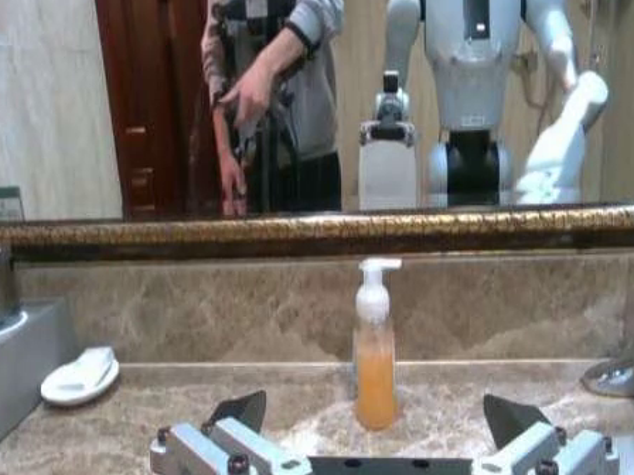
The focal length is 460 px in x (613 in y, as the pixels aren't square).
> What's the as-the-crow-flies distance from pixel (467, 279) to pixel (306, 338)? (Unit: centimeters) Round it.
About 21 cm
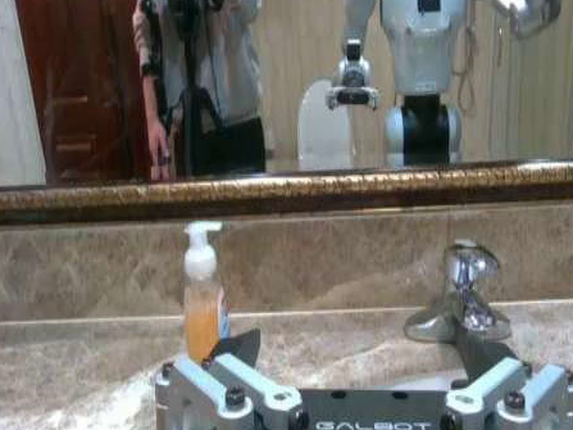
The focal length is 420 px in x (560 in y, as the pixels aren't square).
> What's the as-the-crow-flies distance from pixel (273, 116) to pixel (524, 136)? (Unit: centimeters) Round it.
About 152 cm
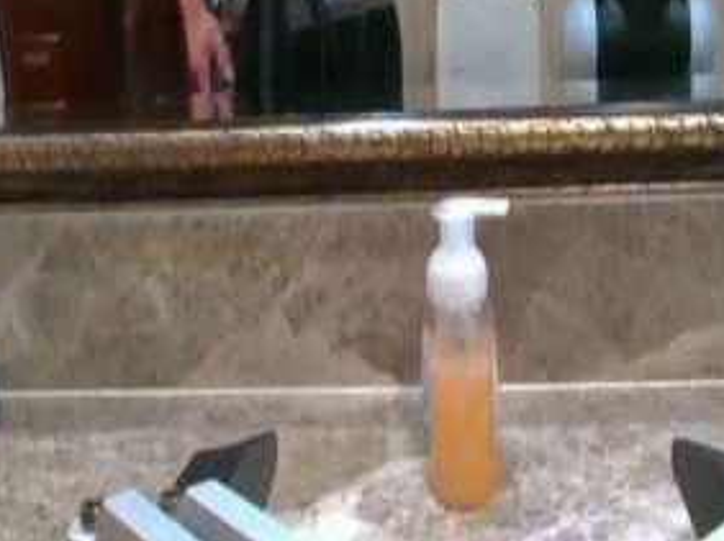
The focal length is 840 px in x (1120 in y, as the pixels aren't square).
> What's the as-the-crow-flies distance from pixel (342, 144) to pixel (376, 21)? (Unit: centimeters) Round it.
About 92 cm
